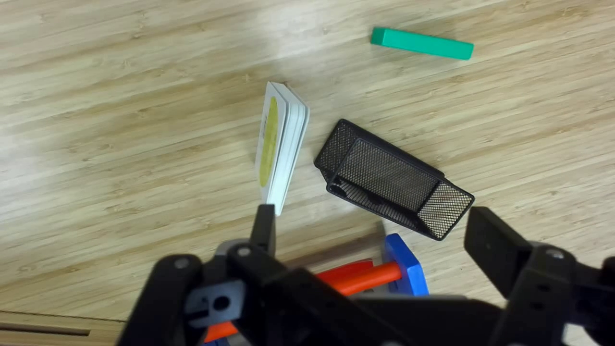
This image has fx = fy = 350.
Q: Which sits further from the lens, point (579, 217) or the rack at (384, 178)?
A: Point (579, 217)
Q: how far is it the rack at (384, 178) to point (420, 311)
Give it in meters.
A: 0.308 m
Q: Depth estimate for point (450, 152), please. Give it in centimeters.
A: 40.5 cm
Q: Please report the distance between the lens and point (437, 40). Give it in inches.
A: 12.7 in
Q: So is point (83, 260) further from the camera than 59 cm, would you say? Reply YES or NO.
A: NO
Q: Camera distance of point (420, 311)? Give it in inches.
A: 3.6 in
